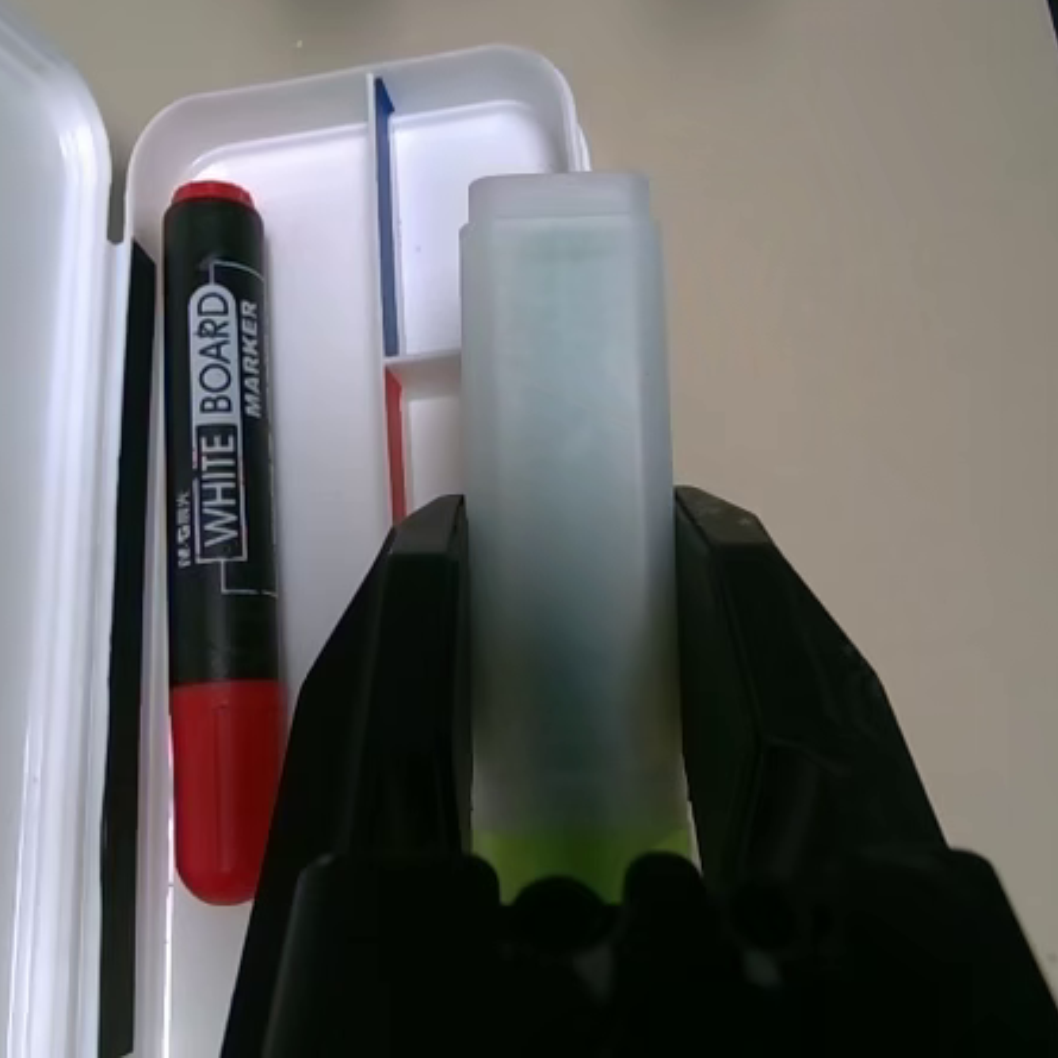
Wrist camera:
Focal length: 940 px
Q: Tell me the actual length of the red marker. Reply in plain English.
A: Probably 12.3 centimetres.
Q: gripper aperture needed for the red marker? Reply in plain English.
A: About 1.7 centimetres, judging by the image.
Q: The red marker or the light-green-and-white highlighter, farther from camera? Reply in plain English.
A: Looks like the red marker.
